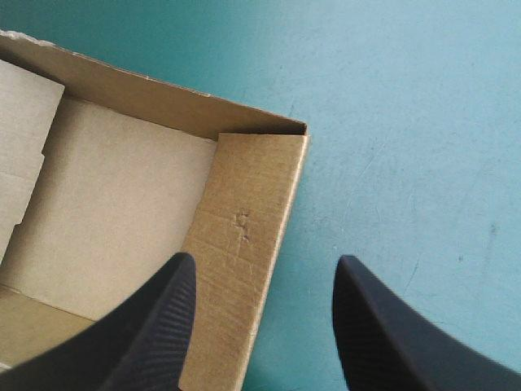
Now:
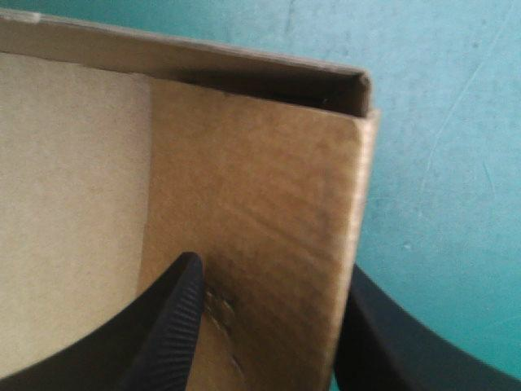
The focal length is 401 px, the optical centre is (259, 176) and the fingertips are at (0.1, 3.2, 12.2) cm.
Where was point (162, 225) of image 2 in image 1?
[211, 198]
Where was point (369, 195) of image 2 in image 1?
[316, 216]
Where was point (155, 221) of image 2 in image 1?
[206, 198]
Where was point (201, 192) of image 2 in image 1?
[238, 174]
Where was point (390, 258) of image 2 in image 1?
[326, 253]
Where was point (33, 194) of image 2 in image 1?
[138, 193]
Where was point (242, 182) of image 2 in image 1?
[259, 165]
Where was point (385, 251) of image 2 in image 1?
[323, 248]
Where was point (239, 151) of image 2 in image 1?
[261, 153]
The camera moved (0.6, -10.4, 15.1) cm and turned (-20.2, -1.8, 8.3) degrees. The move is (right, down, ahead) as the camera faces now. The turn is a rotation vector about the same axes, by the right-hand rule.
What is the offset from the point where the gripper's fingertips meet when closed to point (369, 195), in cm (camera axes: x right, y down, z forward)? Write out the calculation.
Match in image 1: (316, 216)
Lens distortion: small
Without the rotation = (316, 216) rotated by (20.2, 1.8, -8.3) degrees = (326, 62)
Shift in y = 62 - 195 = -133 px
Pixels from centre = 62 - 176 = -114 px
Depth = (focal length * move down - pixels from centre * move ahead) / shift = (401 * (-10.4) - (-114) * 15.1) / (-133) = (-4170.4 - (-1721.4)) / (-133) = -2449 / (-133) = 18.4 cm
Right of the camera = (x - centre x) * depth / focal length = (369 - 259) * 18.4 / 401 = 5.0 cm
Down from the camera = (y - centre y) * depth / focal length = (195 - 176) * 18.4 / 401 = 0.9 cm
From the fingertips = (right, down, depth) - fingertips = (5.0, 0.9, 18.4) - (0.1, 3.2, 12.2) = (4.9, -2.3, 6.2) cm
Is that point where the fingertips would close? no
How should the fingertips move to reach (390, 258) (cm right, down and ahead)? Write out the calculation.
Match in image 1: (326, 253)
Lens distortion: small
Without the rotation = (326, 253) rotated by (20.2, 1.8, -8.3) degrees = (339, 99)
Shift in y = 99 - 258 = -159 px
Pixels from centre = 99 - 176 = -77 px
Depth = (focal length * move down - pixels from centre * move ahead) / shift = (401 * (-10.4) - (-77) * 15.1) / (-159) = (-4170.4 - (-1162.7)) / (-159) = -3007.7 / (-159) = 18.9 cm
Right of the camera = (x - centre x) * depth / focal length = (390 - 259) * 18.9 / 401 = 6.2 cm
Down from the camera = (y - centre y) * depth / focal length = (258 - 176) * 18.9 / 401 = 3.9 cm
From the fingertips = (right, down, depth) - fingertips = (6.2, 3.9, 18.9) - (0.1, 3.2, 12.2) = (6.1, 0.7, 6.7) cm
Is that point where the fingertips would close? no
